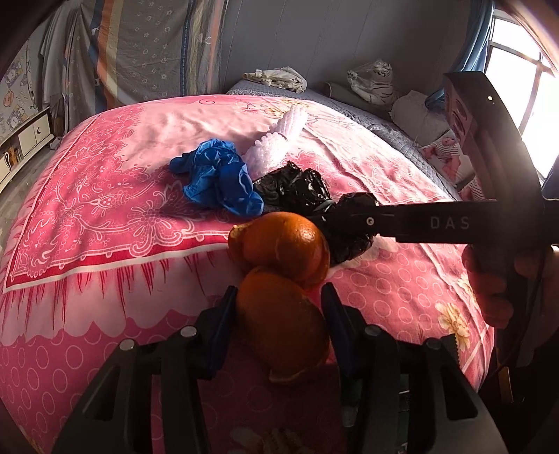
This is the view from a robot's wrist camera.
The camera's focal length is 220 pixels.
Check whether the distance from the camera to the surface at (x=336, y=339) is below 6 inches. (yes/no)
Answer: yes
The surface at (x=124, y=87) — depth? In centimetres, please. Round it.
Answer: 112 centimetres
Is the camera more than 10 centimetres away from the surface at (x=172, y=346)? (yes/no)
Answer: no
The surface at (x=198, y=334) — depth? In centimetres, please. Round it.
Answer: 7 centimetres
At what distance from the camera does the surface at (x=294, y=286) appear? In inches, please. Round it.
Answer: 4 inches
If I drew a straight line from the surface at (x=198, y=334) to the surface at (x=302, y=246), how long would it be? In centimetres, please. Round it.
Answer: 7 centimetres
